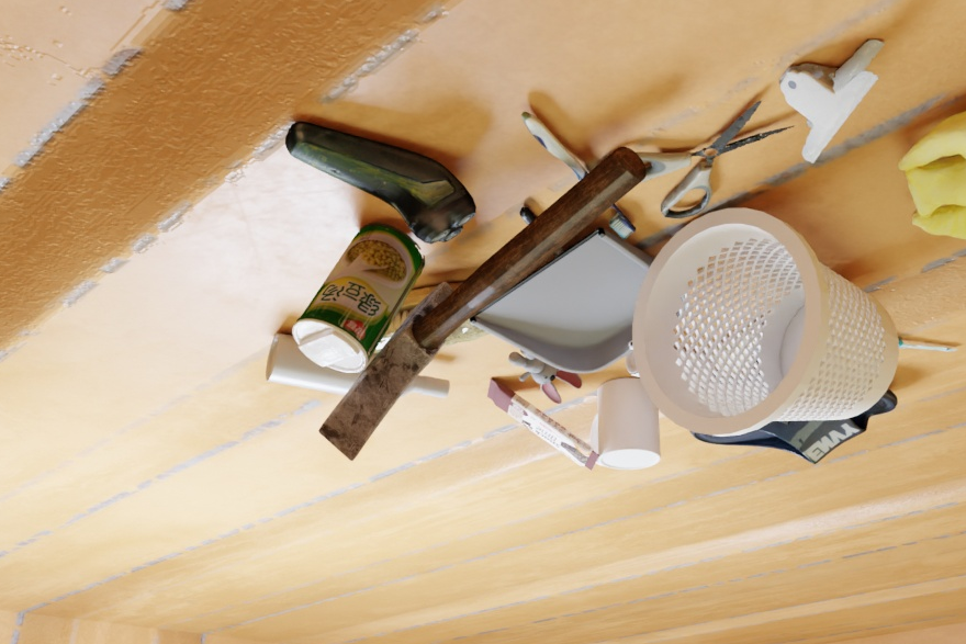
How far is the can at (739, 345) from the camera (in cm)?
108.8
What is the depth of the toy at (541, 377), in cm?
114.1
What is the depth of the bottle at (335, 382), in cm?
110.5
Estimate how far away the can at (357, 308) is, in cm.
86.4
